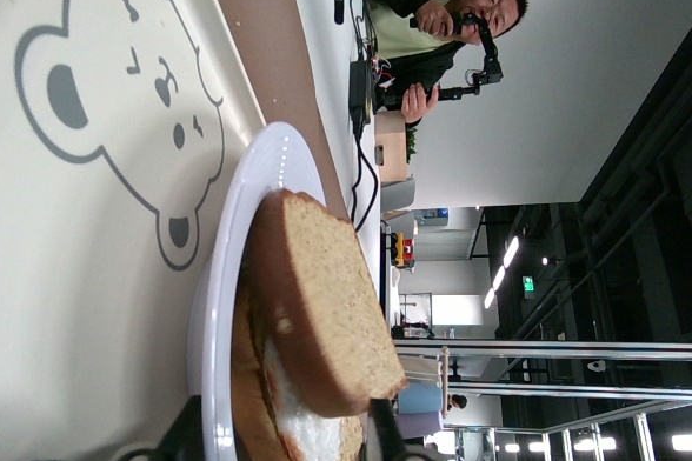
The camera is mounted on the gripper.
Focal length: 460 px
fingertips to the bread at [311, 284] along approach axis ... 3 cm.
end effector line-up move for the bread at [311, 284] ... Right by 1 cm; up by 5 cm.
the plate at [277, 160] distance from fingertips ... 12 cm.
